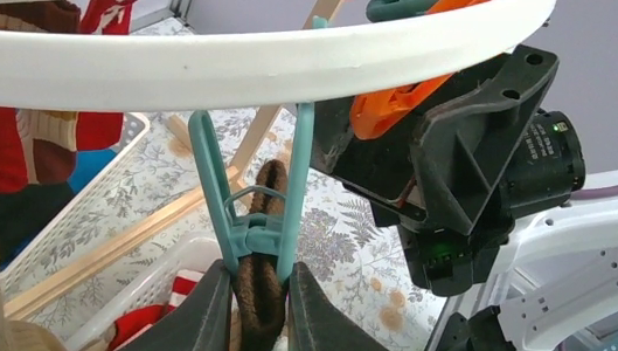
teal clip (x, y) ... (x=255, y=229)
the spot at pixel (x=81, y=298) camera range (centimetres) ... 54.5
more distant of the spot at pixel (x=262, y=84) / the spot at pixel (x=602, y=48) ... spot at pixel (x=602, y=48)
